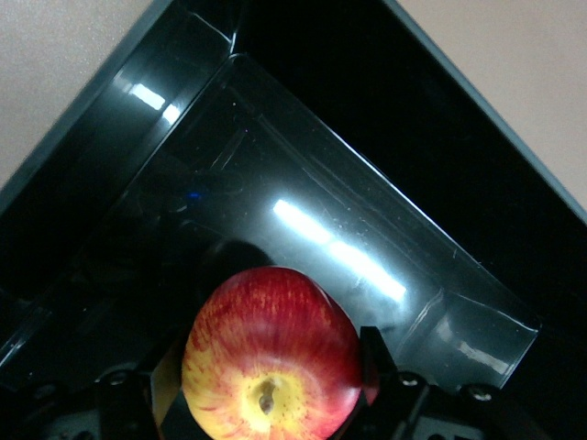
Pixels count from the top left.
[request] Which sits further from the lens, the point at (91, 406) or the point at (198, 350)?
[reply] The point at (198, 350)
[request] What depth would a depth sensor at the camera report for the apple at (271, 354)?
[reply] Approx. 126 mm
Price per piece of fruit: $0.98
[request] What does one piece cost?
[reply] One piece costs $0.98.
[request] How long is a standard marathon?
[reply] About 42.2 kilometres
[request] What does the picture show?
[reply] A red and yellow apple sits between the jaws of a gripper, with a shiny black tray around it.
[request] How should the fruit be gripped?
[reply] Gently, to avoid bruising it.
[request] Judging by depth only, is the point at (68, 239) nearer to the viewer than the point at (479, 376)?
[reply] Yes
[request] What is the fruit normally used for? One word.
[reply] Eating
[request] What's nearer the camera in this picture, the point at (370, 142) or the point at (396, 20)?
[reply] The point at (396, 20)
